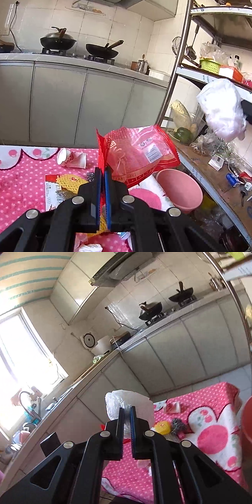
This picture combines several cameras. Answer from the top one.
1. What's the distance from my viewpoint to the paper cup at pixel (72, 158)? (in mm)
410 mm
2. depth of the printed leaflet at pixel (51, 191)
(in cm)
28.1 cm
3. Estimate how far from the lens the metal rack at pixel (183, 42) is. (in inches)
27.7 in
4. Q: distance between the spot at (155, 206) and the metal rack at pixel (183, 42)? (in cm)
80.6 cm
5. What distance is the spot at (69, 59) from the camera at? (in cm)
91.2 cm
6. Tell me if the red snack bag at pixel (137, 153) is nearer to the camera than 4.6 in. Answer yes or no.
no
